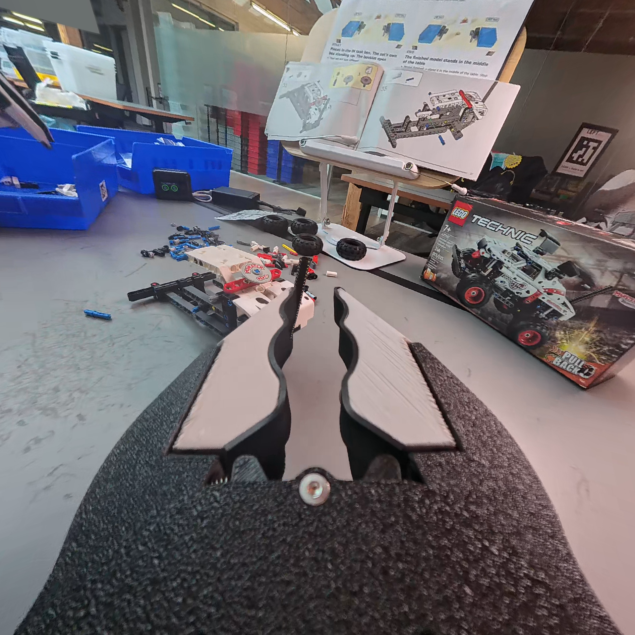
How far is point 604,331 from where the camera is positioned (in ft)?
0.888

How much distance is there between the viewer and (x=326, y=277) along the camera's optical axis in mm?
422

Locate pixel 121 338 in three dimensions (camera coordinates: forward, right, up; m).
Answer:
(0.246, -0.181, -0.019)

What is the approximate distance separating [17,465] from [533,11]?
4.471m

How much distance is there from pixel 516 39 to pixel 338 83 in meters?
0.244

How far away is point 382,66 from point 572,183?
92.66 inches

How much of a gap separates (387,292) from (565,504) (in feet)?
0.946

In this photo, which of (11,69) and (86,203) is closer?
(86,203)

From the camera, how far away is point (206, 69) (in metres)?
4.360

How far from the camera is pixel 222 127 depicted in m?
4.790

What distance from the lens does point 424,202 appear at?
5.002 ft

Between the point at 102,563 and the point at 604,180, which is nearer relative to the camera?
the point at 102,563

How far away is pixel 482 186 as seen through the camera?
6.903ft

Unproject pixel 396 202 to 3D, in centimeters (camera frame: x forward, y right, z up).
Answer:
(188.2, 55.4, 81.5)

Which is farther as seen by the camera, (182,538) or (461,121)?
(461,121)

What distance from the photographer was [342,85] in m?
0.432

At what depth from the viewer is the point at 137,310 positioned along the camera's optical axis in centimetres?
28.0
